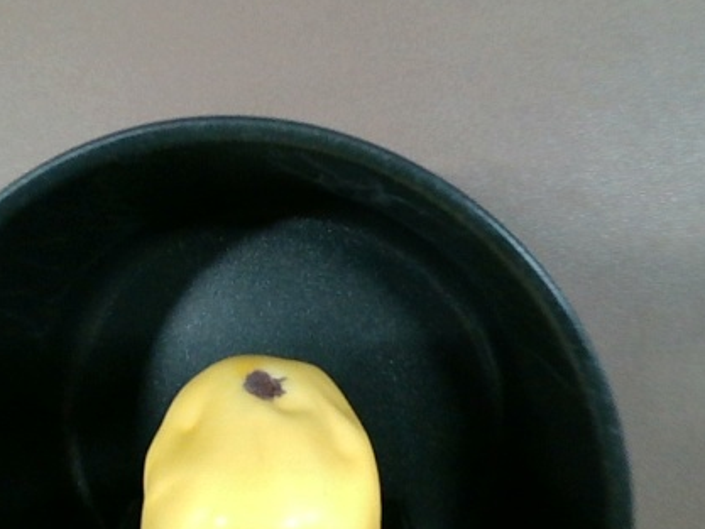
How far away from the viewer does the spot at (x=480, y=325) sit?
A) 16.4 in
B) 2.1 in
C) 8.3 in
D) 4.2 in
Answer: C
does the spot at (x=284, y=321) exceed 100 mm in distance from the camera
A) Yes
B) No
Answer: A
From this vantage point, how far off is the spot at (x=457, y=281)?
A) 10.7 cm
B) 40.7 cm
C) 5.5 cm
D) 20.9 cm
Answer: D
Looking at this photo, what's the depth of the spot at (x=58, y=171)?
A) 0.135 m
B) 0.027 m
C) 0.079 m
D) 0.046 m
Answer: A
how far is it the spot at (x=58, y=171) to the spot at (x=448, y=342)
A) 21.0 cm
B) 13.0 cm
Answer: B
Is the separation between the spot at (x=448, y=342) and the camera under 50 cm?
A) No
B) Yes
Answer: B
